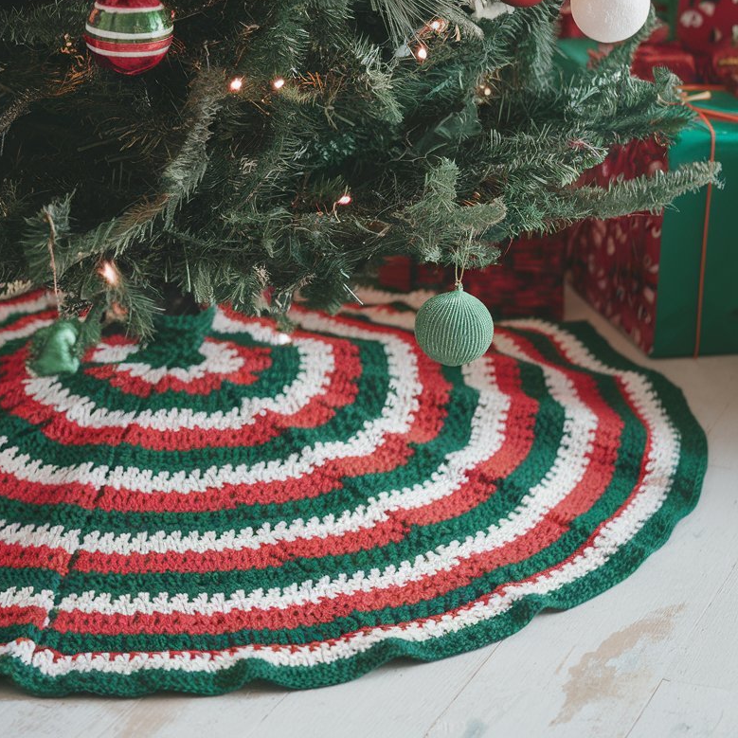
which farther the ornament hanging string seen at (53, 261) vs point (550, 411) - Point (550, 411).
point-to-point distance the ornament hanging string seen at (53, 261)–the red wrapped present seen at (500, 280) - 0.80 meters.
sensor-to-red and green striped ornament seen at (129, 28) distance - 1.43 meters.
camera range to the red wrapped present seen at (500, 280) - 2.08 meters.
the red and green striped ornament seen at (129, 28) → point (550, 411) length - 0.69 meters.
